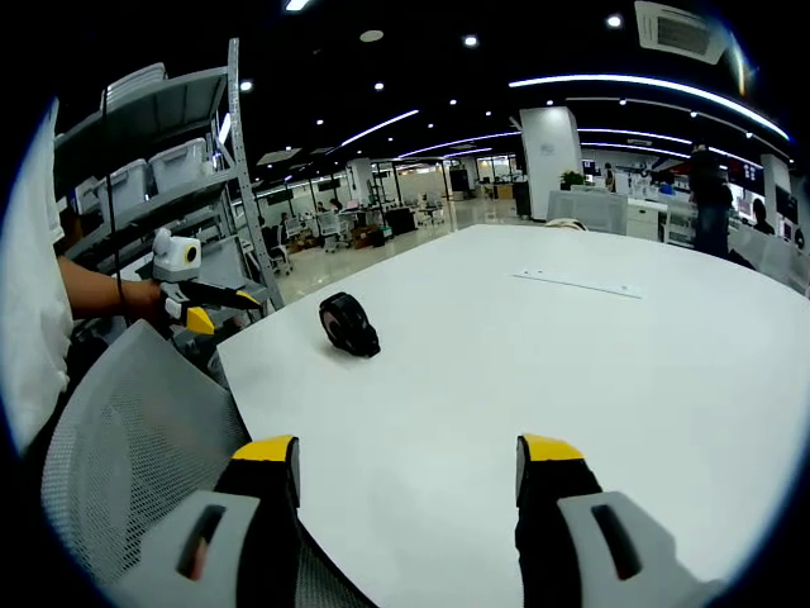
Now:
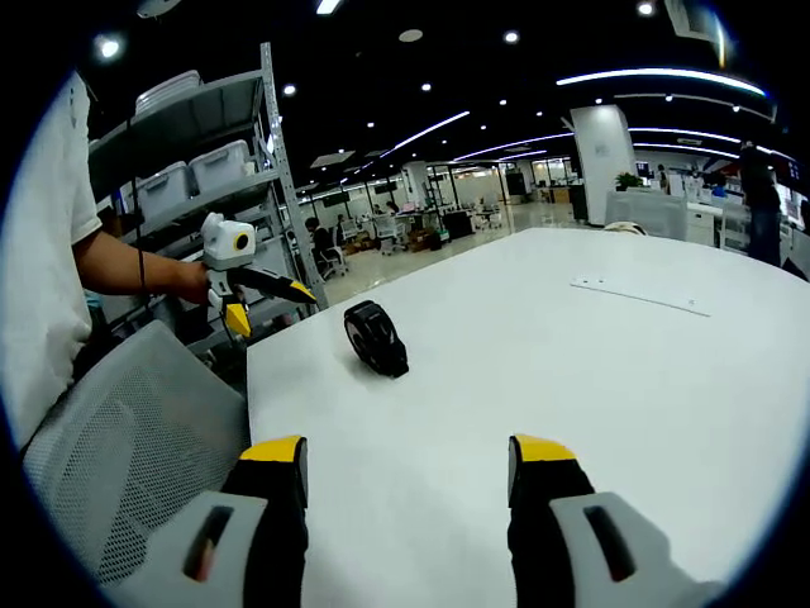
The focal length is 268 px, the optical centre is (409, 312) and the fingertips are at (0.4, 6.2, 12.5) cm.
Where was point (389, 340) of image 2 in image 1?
[362, 325]
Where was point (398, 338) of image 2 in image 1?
[369, 324]
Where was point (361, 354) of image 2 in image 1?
[336, 341]
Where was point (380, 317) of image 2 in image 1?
[354, 306]
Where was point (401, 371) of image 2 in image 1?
[374, 352]
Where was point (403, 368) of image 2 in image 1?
[375, 349]
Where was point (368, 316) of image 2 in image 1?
[344, 305]
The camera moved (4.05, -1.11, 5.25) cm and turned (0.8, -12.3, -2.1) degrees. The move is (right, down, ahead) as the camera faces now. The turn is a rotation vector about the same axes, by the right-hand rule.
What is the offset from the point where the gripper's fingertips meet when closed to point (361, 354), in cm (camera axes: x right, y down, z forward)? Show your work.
In image 1: (336, 341)
Lens distortion: small
With the camera's turn undone = (336, 341) rotated by (-0.8, 12.3, 2.1) degrees = (394, 342)
Shift in x = 394 - 361 = 33 px
Pixels from centre = 394 - 409 = -15 px
Depth = (focal length * move right - pixels from centre * move ahead) / shift = (268 * 4.05 - (-15) * 5.25) / 33 = (1085.4 - (-78.75)) / 33 = 1164.15 / 33 = 35.3 cm
Right of the camera = (x - centre x) * depth / focal length = (361 - 409) * 35.3 / 268 = -6.3 cm
Down from the camera = (y - centre y) * depth / focal length = (354 - 312) * 35.3 / 268 = 5.5 cm
Offset = (right, down, depth) - fingertips = (-6.3, 5.5, 35.3) - (0.4, 6.2, 12.5) = (-6.7, -0.7, 22.8) cm
Would the fingertips close on that exact spot? no
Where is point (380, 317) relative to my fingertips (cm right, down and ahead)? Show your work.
In image 1: (354, 306)
Lens distortion: small
With the camera's turn undone = (354, 306) rotated by (-0.8, 12.3, 2.1) degrees = (412, 309)
Shift in x = 412 - 380 = 32 px
Pixels from centre = 412 - 409 = 3 px
Depth = (focal length * move right - pixels from centre * move ahead) / shift = (268 * 4.05 - 3 * 5.25) / 32 = (1085.4 - 15.75) / 32 = 1069.65 / 32 = 33.4 cm
Right of the camera = (x - centre x) * depth / focal length = (380 - 409) * 33.4 / 268 = -3.6 cm
Down from the camera = (y - centre y) * depth / focal length = (317 - 312) * 33.4 / 268 = 0.6 cm
Offset = (right, down, depth) - fingertips = (-3.6, 0.6, 33.4) - (0.4, 6.2, 12.5) = (-4.0, -5.6, 20.9) cm
Would the fingertips close on that exact spot? no
